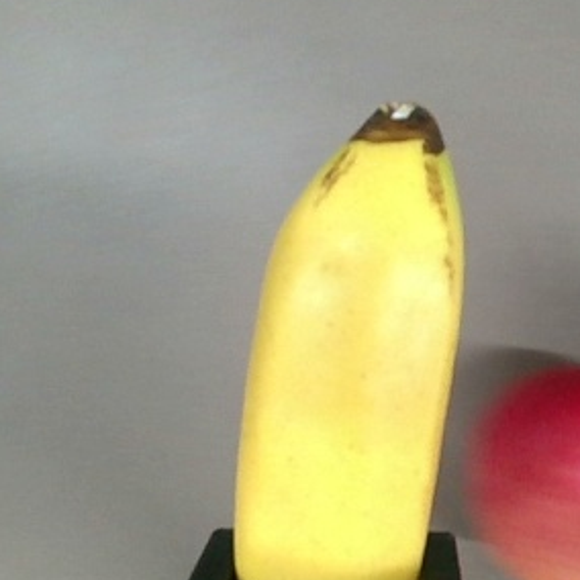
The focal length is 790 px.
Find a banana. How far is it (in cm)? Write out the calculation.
Position in the image: (358, 325)
Edges: (242, 434), (437, 455)
Size in the image = sqrt((437 - 242)^2 + (455 - 434)^2) = 196 px
Actual size: about 3.4 cm
Distance = focal length * actual size / size in the image = 790 * 3.4 / 196 = 13.7 cm
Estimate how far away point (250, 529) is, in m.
0.138
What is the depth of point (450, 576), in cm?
14.2
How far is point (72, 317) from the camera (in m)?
0.317
